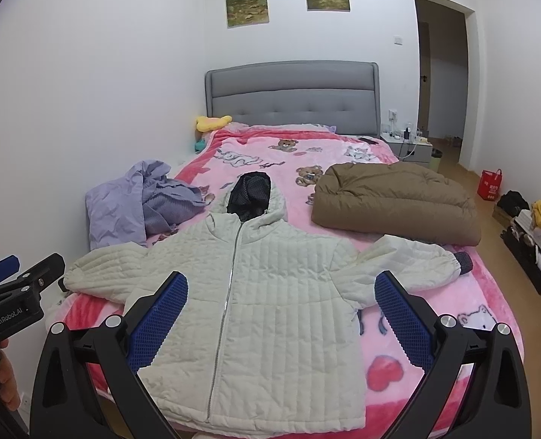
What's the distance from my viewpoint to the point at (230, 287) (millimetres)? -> 523 mm.
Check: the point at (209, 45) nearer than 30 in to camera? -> No.
